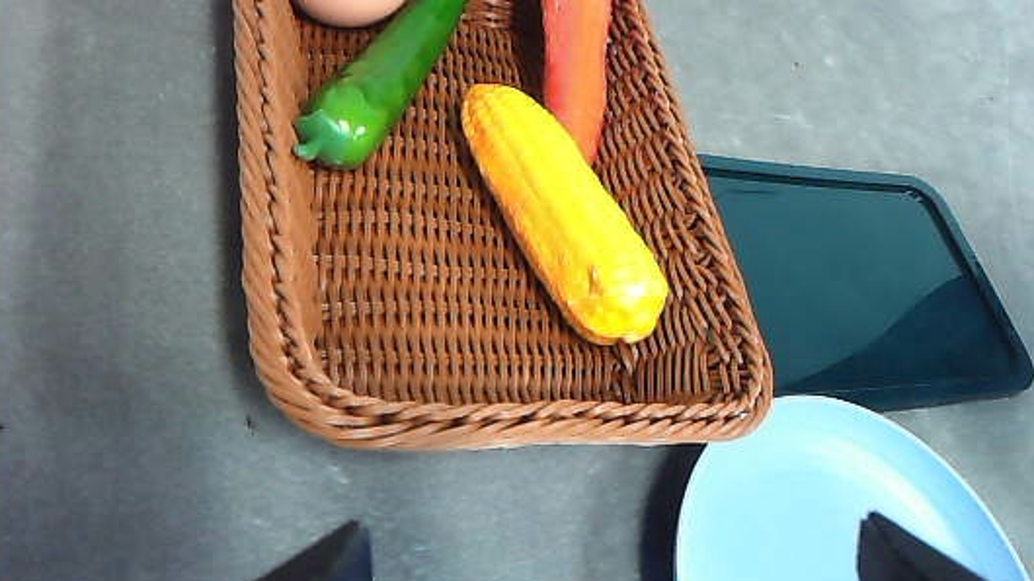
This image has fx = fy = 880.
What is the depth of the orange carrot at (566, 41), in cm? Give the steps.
Real span ~ 3.1 cm
Endpoints: (545, 41), (607, 41)
Span in the image = 607 - 545 = 62 px
Depth = focal length * real span / span in the image = 880 * 3.1 / 62 = 44.0 cm
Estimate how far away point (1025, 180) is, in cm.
71.1
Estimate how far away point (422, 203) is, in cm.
39.1
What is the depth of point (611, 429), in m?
0.308
